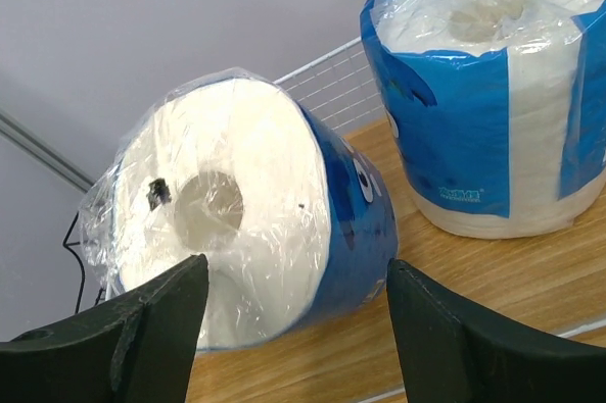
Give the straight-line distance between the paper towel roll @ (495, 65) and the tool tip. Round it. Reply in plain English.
About 4 in straight-line.
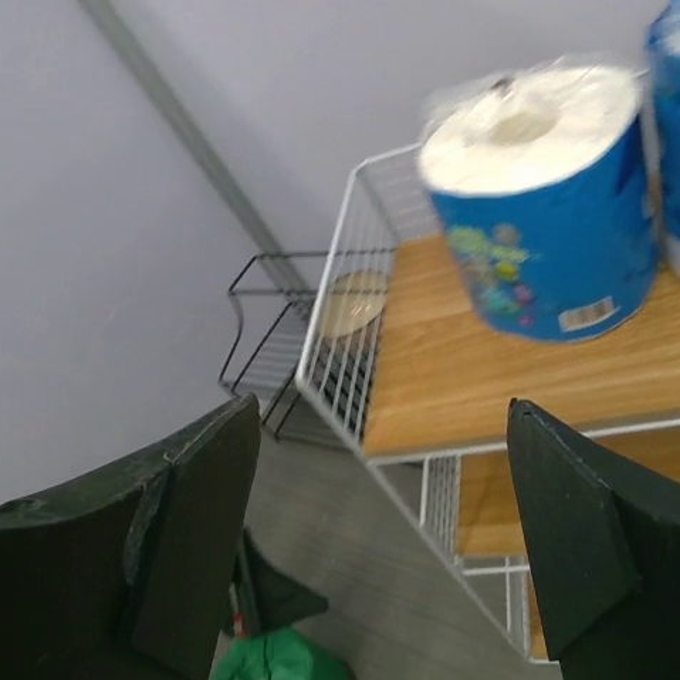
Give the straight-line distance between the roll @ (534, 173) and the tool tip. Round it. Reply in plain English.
About 5 in straight-line.
